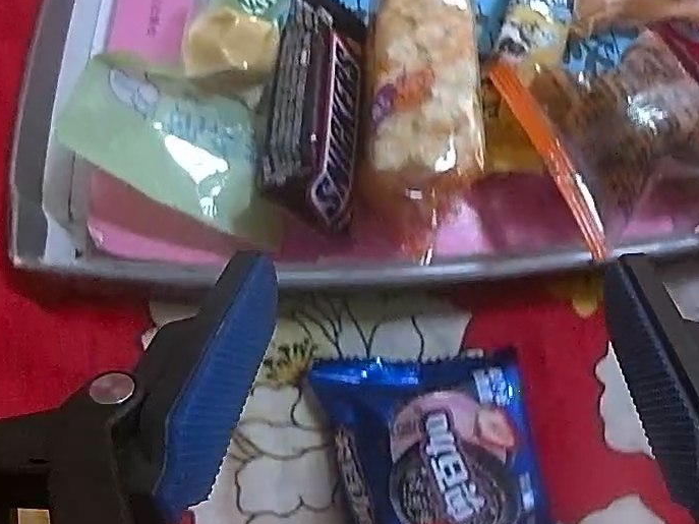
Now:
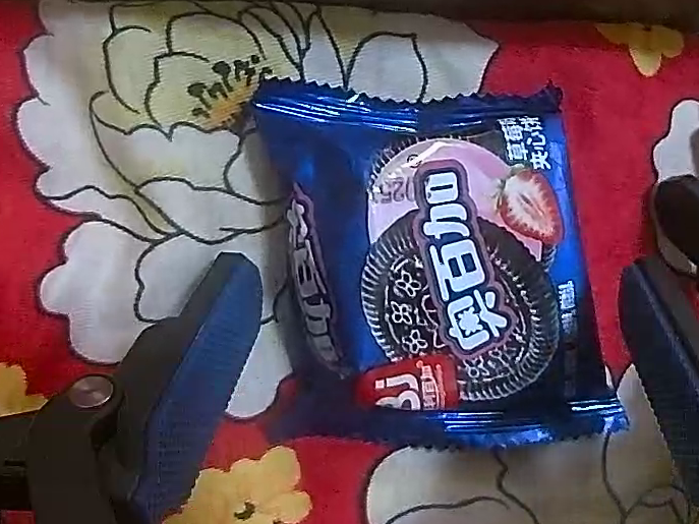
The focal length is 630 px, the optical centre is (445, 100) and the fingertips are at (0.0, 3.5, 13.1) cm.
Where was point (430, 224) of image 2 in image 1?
[430, 446]
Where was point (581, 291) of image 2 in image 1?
[536, 478]
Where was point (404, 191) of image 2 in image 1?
[412, 429]
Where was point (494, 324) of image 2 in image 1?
[476, 503]
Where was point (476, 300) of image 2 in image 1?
[463, 490]
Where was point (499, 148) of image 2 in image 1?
[473, 394]
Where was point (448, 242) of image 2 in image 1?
[442, 456]
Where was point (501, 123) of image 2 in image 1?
[474, 376]
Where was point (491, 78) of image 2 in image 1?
[468, 340]
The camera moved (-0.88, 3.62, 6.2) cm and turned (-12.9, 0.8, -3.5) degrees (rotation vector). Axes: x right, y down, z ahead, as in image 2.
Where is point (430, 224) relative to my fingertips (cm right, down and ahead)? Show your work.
Match in image 1: (430, 446)
Lens distortion: too large to triangulate
Depth by eye ≈ 11.1 cm
Right of the camera = (x - centre x) · depth / focal length = (430 - 445) · 11.1 / 630 = -0.3 cm
Down from the camera = (y - centre y) · depth / focal length = (224 - 100) · 11.1 / 630 = 2.2 cm
Offset = (right, down, depth) - fingertips = (-0.3, 2.2, 11.1) - (0.0, 3.5, 13.1) = (-0.3, -1.3, -2.0) cm
Between the fingers? maybe
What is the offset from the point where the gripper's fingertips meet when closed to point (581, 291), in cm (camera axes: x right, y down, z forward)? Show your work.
Match in image 1: (536, 478)
Lens distortion: significant, but it mostly cancels in the depth
Without the rotation = (536, 478) rotated by (12.9, -0.8, 3.5) degrees = (502, 309)
Disparity in x = 502 - 581 = -79 px
Pixels from centre = 502 - 445 = 57 px
Depth = (focal length · move right - pixels from centre · move ahead) / disparity = (630 · (-0.88) - 57 · 6.2) / (-79) = (-554.4 - 353.4) / (-79) = -907.8 / (-79) = 11.5 cm
Right of the camera ≈ 2.6 cm
Down from the camera ≈ 3.7 cm
Offset = (right, down, depth) - fingertips = (2.6, 3.7, 11.5) - (0.0, 3.5, 13.1) = (2.6, 0.2, -1.6) cm
Between the fingers? maybe
